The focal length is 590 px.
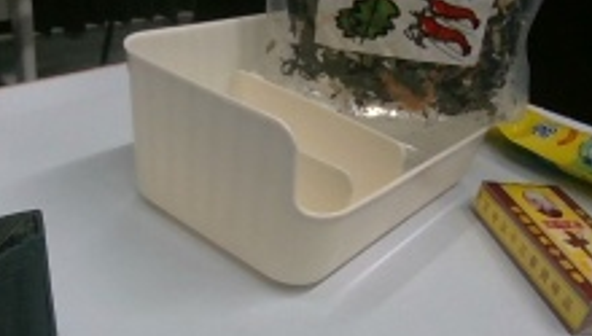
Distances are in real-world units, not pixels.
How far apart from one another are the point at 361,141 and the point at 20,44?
169.6 cm

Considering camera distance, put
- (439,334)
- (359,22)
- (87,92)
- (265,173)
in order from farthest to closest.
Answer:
1. (87,92)
2. (359,22)
3. (439,334)
4. (265,173)

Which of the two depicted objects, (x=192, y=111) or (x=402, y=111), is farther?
(x=402, y=111)

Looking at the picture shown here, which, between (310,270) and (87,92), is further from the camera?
(87,92)

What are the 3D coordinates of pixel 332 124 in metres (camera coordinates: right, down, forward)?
(0.020, -0.024, 0.338)

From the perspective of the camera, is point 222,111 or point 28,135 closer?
point 222,111

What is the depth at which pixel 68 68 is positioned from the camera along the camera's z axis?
7.058 ft

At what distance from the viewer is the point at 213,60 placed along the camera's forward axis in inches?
14.07

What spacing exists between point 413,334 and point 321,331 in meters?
0.046

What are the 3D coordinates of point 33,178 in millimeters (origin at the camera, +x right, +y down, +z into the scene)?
(-154, 6, 339)

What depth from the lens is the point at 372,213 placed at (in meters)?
0.297

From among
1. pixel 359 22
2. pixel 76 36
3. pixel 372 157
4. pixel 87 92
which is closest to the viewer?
pixel 372 157

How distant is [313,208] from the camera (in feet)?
0.947

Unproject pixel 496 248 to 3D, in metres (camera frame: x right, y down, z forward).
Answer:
(0.123, 0.050, 0.361)

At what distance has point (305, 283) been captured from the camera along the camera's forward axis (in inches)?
11.31

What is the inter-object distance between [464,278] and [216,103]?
6.71 inches

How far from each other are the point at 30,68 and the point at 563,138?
169.7cm

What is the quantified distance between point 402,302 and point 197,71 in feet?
0.579

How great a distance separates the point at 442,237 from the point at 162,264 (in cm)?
17.2

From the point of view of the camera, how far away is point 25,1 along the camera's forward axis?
5.574ft

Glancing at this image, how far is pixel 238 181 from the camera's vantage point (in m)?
0.273

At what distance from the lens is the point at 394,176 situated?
320 mm

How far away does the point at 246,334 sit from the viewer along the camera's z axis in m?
0.258
